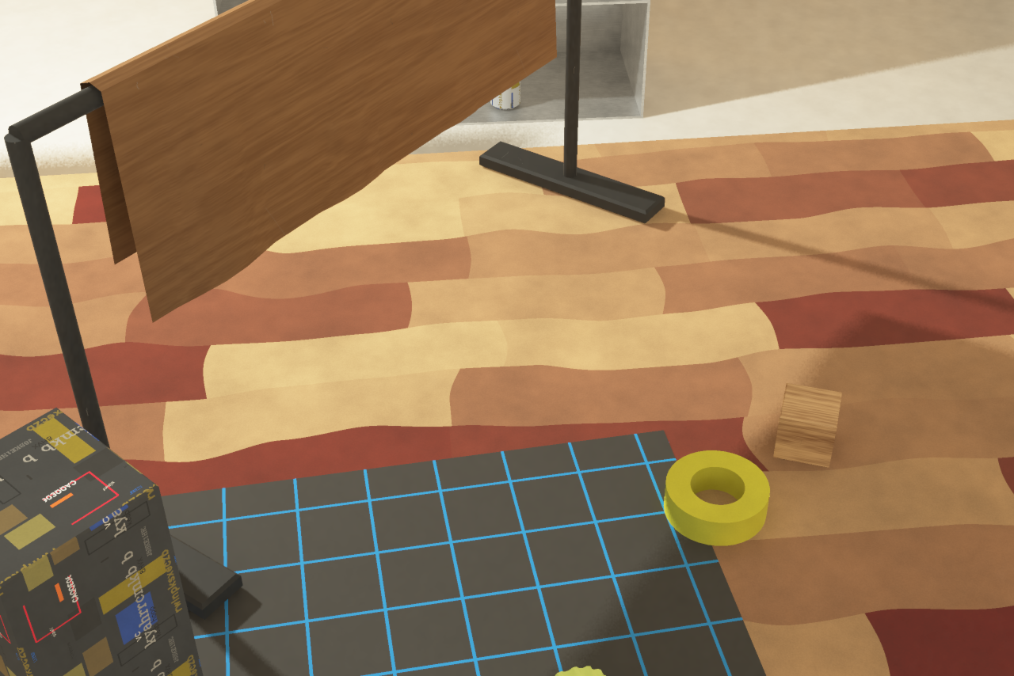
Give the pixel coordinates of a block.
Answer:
(807, 425)

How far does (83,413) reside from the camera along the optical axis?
70.3 centimetres

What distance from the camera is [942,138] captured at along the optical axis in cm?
114.2

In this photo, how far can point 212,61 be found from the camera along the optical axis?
26.85 inches

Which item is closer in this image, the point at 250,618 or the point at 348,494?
the point at 250,618

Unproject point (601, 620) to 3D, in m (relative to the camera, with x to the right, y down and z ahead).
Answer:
(0.052, 0.155, 0.725)

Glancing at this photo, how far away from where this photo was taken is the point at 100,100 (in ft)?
2.076

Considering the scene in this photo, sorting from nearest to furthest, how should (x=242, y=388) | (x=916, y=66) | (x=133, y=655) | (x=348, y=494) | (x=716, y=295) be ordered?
(x=133, y=655)
(x=348, y=494)
(x=242, y=388)
(x=716, y=295)
(x=916, y=66)

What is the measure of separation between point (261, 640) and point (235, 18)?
0.331m

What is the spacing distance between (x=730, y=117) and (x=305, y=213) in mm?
1998

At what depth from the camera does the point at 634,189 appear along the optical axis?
1.055 metres

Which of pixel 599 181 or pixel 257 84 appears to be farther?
pixel 599 181

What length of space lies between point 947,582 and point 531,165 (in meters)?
0.496

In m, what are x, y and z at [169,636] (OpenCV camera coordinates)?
(-0.141, 0.124, 0.552)

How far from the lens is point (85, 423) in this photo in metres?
0.707

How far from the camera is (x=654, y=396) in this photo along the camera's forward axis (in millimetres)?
874

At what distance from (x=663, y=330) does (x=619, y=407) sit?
90 millimetres

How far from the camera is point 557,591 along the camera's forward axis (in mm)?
742
